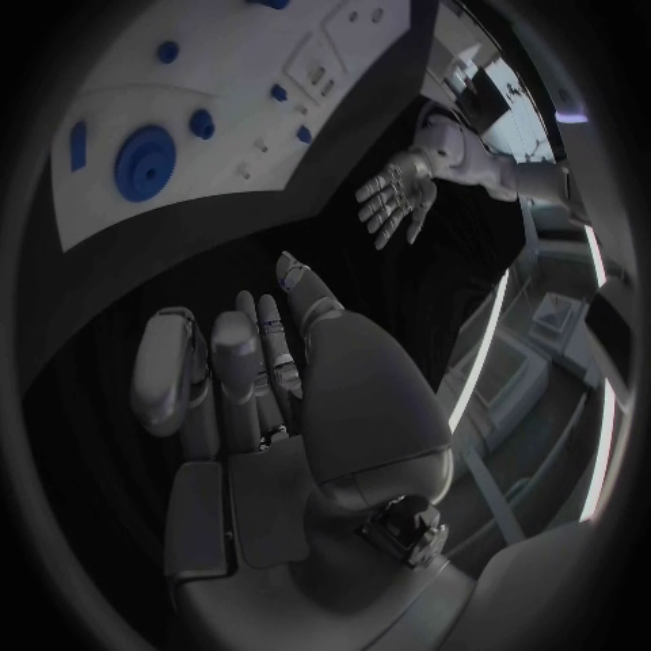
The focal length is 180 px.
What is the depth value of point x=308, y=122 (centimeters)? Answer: approx. 23.8cm
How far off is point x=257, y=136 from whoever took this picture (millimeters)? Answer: approx. 188mm
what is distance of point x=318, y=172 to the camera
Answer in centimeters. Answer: approx. 43.0cm
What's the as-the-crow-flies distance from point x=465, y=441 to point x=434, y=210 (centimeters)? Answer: approx. 182.2cm
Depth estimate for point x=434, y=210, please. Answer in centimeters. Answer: approx. 90.3cm
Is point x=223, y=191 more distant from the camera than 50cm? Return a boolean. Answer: false
